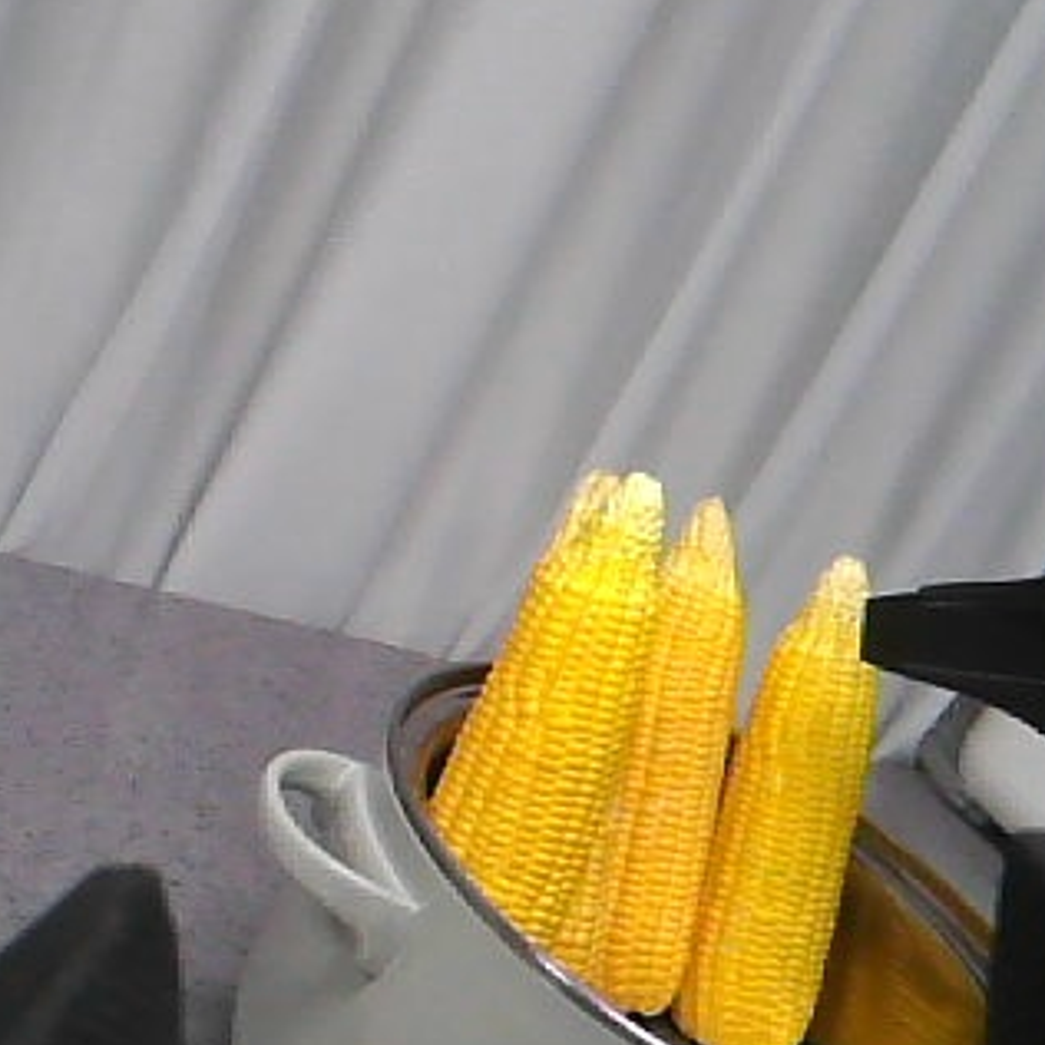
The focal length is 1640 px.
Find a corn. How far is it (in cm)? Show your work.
Position in the image: (792, 805)
Edge pixels: (726, 798), (852, 826)
Span in the image = √((852 − 726)² + (826 − 798)²) = 129 px
Physical span ≈ 4.4 cm
Distance from the camera = focal length × physical span / span in the image = 1640 × 4.4 / 129 = 55.9 cm
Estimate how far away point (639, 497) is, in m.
0.48
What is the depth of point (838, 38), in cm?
84.0
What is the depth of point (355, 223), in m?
0.80
